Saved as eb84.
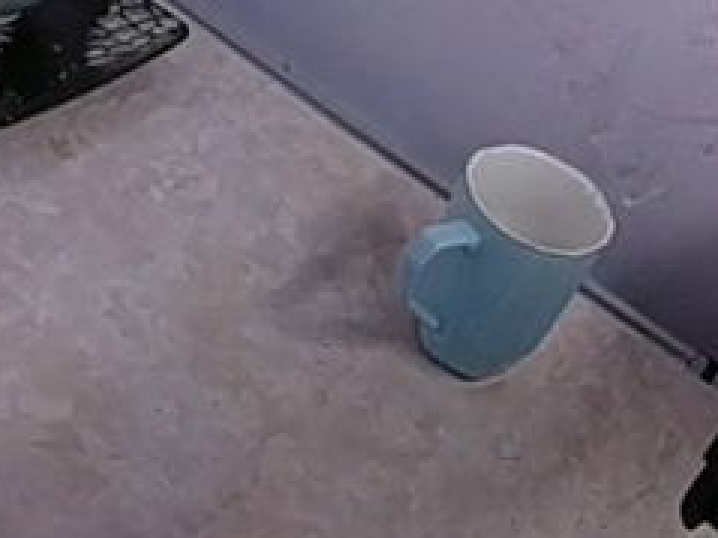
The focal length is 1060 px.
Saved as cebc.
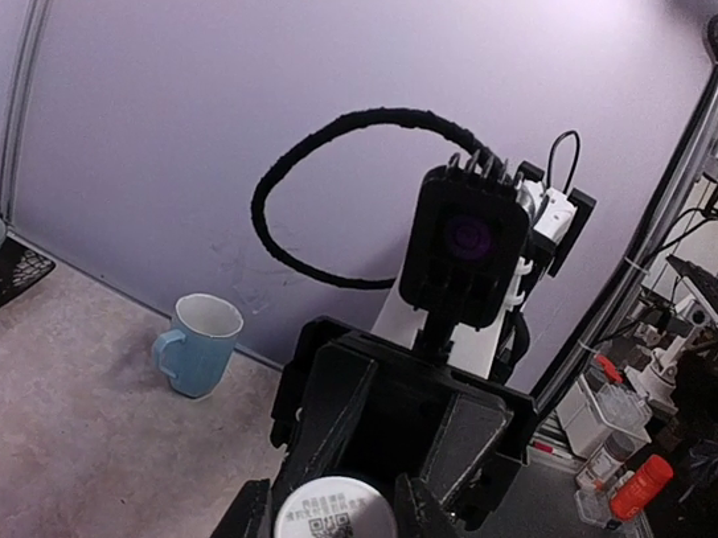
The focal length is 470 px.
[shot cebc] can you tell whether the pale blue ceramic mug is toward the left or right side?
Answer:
left
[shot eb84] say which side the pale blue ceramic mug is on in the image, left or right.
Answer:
right
